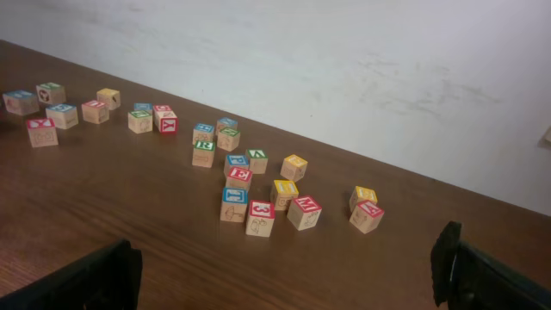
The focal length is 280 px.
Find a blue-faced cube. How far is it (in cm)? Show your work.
Pixel: (20, 99)
Edges: (18, 90), (24, 115)
Apparent size = √((24 - 18)² + (115 - 90)²) = 26 px
True size ≈ 4.1 cm
Depth = focal length × true size / apparent size = 280 × 4.1 / 26 = 44.2 cm
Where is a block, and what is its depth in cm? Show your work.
Pixel: (261, 212)
Edges: (258, 235), (263, 202)
Apparent size = √((263 - 258)² + (235 - 202)²) = 33 px
True size ≈ 4.0 cm
Depth = focal length × true size / apparent size = 280 × 4.0 / 33 = 33.9 cm
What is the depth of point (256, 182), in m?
0.439
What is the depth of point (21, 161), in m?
0.364
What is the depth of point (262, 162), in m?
0.454
